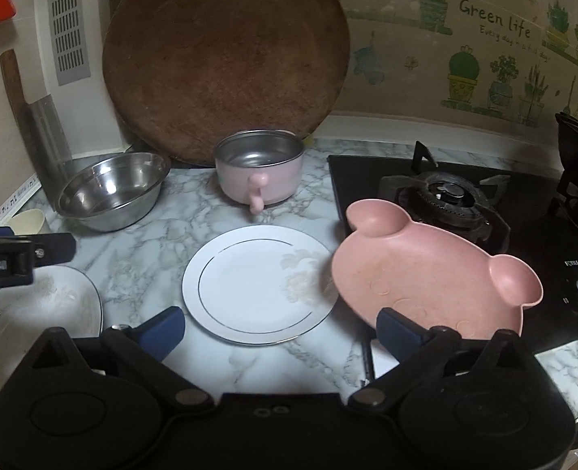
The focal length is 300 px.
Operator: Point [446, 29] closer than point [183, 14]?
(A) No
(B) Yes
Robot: A
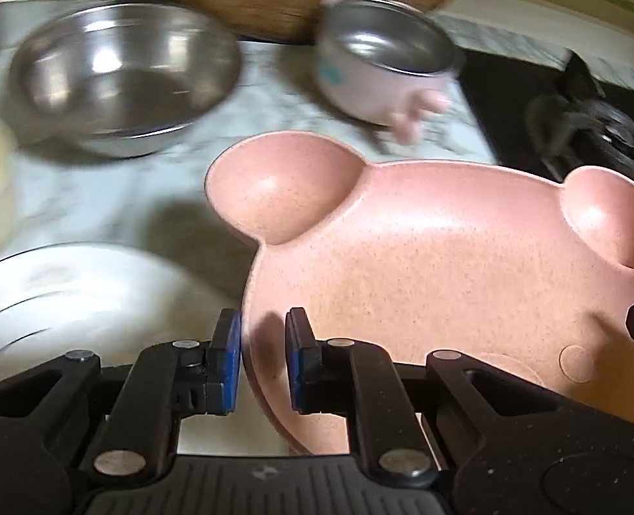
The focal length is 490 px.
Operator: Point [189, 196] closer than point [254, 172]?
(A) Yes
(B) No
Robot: B
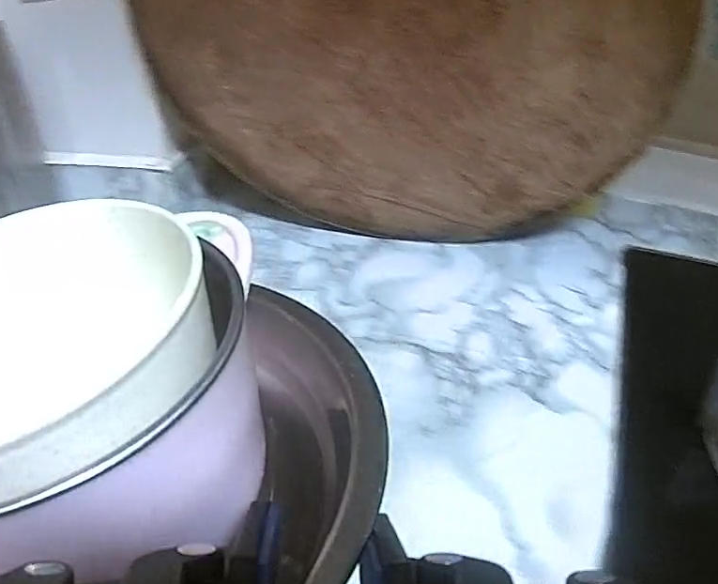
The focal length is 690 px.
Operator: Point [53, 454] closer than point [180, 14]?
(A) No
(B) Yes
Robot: B
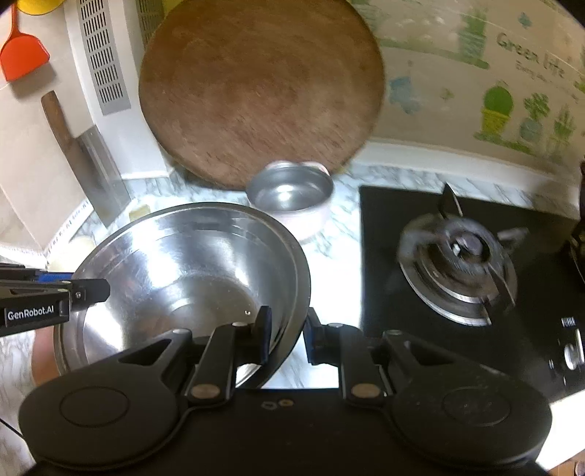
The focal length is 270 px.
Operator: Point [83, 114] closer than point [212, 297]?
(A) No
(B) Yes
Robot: A
